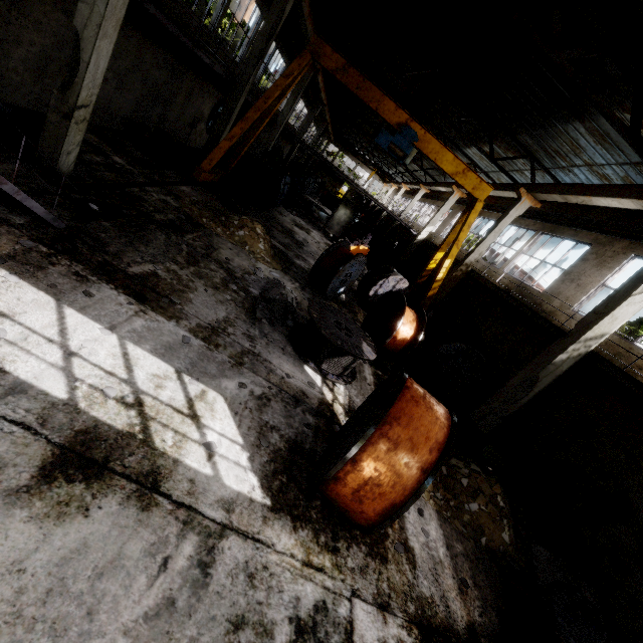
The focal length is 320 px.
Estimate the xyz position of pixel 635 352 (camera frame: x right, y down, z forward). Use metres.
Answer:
(9.31, 0.91, 9.53)

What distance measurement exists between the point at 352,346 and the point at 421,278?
10382 mm

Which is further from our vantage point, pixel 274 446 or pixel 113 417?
pixel 274 446

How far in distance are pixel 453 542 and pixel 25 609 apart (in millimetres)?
5864

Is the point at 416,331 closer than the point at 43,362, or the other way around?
the point at 43,362

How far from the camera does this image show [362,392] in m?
7.93

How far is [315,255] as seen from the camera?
16.4 m

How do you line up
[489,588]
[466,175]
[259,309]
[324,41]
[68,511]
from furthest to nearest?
1. [466,175]
2. [324,41]
3. [259,309]
4. [489,588]
5. [68,511]

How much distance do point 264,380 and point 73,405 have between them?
294 cm

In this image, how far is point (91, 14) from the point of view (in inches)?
229

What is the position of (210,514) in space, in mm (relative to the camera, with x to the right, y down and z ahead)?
(-1220, 2125, 3533)

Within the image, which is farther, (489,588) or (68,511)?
(489,588)

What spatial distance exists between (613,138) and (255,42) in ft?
42.4

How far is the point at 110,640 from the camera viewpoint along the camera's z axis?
2.40m

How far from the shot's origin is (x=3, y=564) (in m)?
2.38

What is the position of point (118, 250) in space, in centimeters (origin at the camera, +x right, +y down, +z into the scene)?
(-398, -139, 630)

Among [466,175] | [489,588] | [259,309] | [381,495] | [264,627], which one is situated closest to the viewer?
[264,627]

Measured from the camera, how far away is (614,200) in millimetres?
9570

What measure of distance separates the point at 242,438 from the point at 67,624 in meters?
2.43

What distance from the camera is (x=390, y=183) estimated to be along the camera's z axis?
52.4m

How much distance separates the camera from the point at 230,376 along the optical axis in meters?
5.47

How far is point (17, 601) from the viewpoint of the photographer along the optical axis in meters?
2.29

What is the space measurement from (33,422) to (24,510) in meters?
0.87
